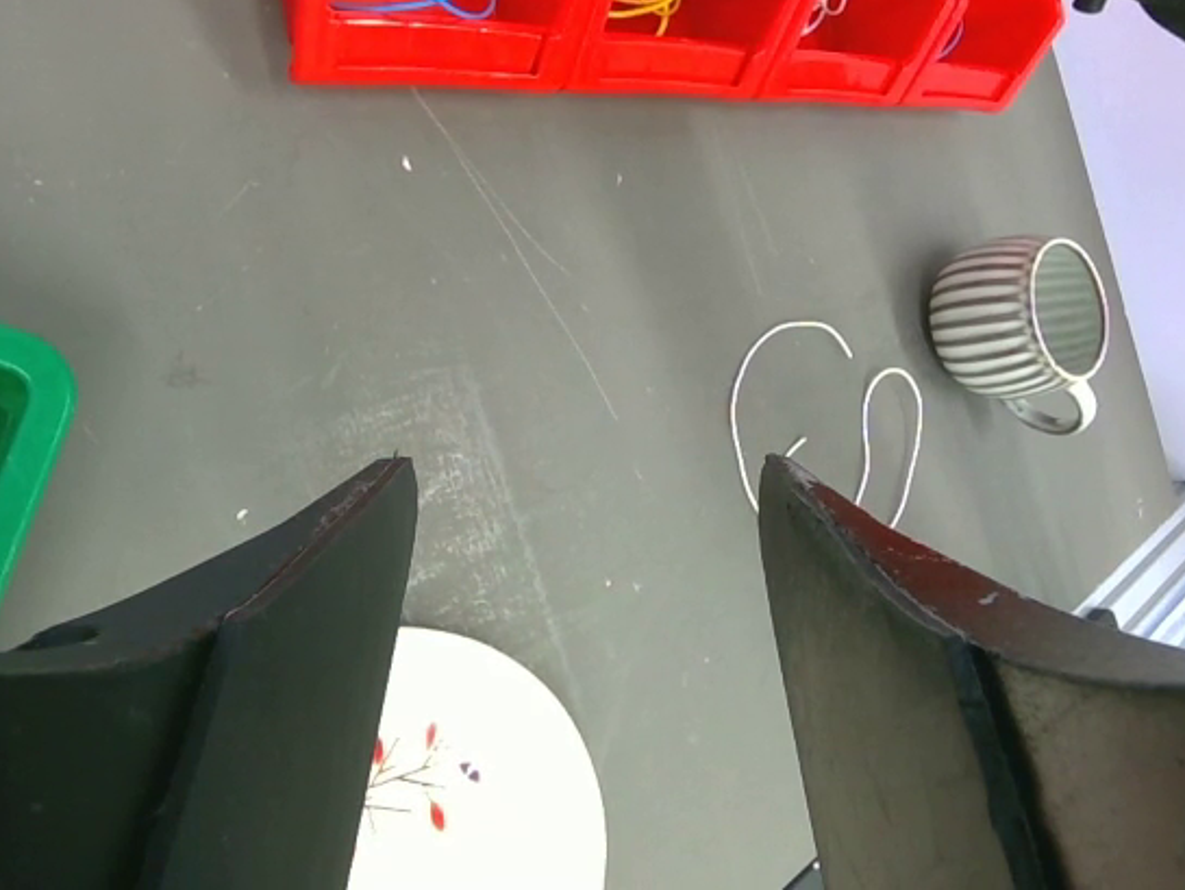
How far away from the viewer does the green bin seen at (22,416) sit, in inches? 9.1 in, roughly.
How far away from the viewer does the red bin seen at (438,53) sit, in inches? 13.2 in, roughly.
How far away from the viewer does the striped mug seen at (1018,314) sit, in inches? 19.2 in, roughly.
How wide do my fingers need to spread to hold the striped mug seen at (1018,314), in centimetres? That'd be about 11.1 cm.
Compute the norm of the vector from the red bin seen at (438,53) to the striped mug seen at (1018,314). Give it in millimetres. That's roughly 358 mm.
